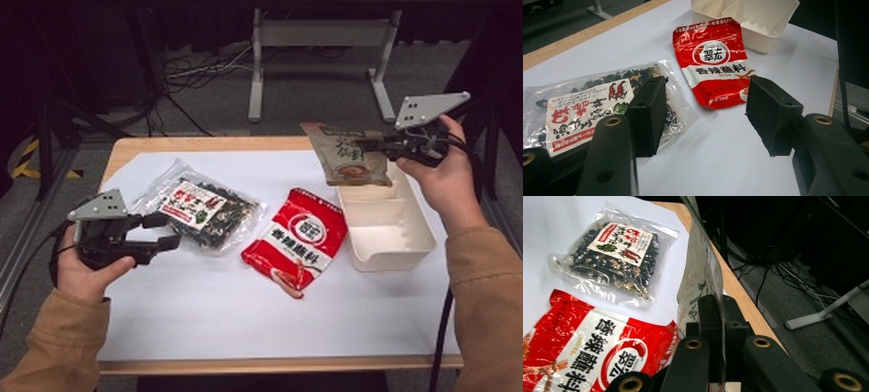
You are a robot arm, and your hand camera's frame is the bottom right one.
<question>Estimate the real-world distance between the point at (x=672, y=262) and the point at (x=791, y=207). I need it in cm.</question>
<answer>It comes to 121.7 cm.</answer>
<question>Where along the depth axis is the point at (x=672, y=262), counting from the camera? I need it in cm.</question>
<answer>Somewhere near 46.7 cm.</answer>
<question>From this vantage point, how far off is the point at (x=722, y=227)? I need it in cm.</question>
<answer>About 156.1 cm.</answer>
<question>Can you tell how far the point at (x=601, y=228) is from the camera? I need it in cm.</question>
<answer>The point at (x=601, y=228) sits about 42.8 cm away.</answer>
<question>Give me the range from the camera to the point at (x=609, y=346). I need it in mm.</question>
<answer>The point at (x=609, y=346) sits about 304 mm away.</answer>
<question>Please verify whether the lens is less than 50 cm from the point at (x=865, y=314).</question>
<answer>No.</answer>
